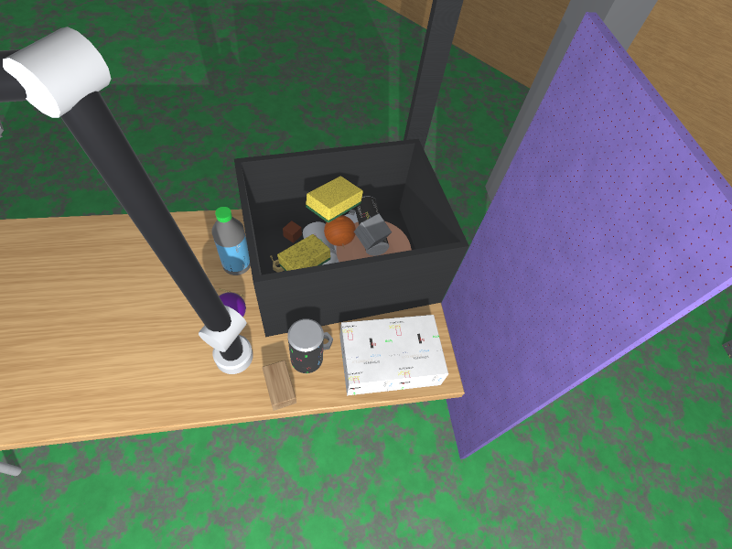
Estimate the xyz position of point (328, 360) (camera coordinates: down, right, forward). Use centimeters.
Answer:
(17.9, -7.9, 91.3)

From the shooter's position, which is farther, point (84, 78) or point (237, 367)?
point (237, 367)

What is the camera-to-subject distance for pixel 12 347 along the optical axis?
0.865m

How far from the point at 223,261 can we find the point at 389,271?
0.378 meters

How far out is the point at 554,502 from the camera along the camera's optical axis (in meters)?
1.594

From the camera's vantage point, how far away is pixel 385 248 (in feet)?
3.211

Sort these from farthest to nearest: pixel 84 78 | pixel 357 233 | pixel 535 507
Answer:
pixel 535 507 → pixel 357 233 → pixel 84 78

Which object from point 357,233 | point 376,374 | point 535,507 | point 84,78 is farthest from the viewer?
point 535,507

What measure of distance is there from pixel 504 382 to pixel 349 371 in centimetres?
59.2

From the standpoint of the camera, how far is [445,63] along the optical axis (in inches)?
76.07

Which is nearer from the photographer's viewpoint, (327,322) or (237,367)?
(237,367)

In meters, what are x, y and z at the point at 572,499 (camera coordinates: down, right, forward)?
(0.818, 0.752, 1.606)

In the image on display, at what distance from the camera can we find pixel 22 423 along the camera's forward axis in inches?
31.26

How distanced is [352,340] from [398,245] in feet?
0.885

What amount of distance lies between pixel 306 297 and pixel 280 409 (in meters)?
0.223

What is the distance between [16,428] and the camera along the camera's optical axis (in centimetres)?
78.8

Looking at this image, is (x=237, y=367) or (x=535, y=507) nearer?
(x=237, y=367)

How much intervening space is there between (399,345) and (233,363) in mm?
325

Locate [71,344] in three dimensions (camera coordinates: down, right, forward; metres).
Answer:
(0.140, -0.587, 0.880)

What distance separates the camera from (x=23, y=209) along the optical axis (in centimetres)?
205.6

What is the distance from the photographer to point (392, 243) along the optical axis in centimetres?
103.0

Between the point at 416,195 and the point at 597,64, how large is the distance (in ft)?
1.378

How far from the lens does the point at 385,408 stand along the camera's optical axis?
67.64 inches
